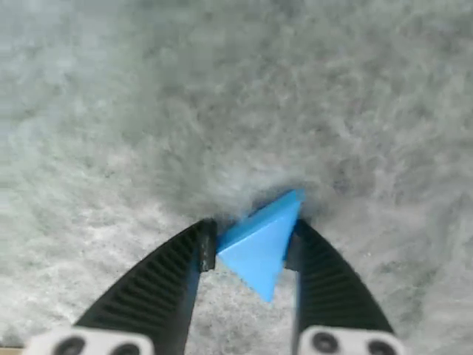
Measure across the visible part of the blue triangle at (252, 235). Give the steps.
Physical size ≈ 2.0 cm
Endpoints: (230, 228), (288, 246)
Size in the image = √((288 - 230)² + (246 - 228)²) = 61 px
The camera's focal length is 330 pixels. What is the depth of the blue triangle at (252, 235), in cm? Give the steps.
Distance from the camera = focal length × physical size / size in the image = 330 × 2.0 / 61 = 10.8 cm
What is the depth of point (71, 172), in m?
0.10
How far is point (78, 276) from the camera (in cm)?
12.6
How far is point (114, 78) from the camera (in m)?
0.09
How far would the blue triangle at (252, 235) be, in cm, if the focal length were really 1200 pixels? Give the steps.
Distance from the camera = focal length × physical size / size in the image = 1200 × 2.0 / 61 = 39.3 cm
